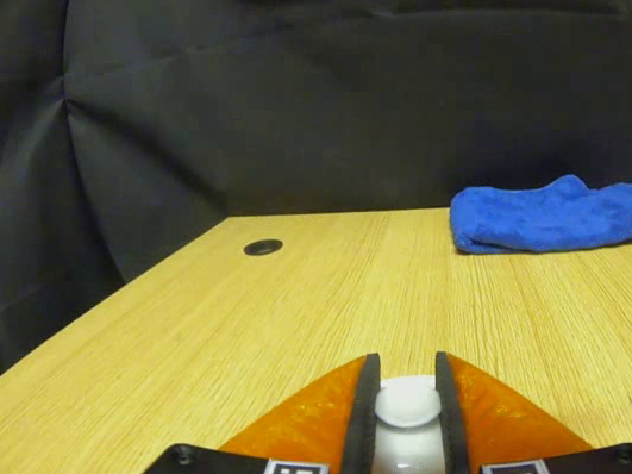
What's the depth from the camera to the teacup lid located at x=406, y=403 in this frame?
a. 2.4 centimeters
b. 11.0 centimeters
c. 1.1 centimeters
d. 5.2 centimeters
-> b.
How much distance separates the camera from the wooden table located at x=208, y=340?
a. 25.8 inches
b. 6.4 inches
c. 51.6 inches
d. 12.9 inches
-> d.
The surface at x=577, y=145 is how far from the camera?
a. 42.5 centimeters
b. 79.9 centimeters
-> a.
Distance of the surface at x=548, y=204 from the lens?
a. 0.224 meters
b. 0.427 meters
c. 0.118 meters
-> b.
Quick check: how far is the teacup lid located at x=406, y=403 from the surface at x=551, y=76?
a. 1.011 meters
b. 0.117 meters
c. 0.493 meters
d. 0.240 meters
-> c.
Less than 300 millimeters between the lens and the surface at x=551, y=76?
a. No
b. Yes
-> a.
